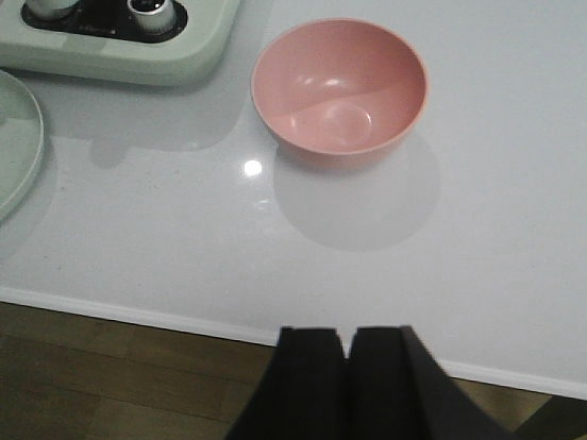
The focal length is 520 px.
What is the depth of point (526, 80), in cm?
47.6
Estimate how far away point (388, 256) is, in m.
0.398
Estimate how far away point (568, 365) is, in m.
0.363
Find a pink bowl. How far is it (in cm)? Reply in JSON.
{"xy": [337, 83], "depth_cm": 45.1}
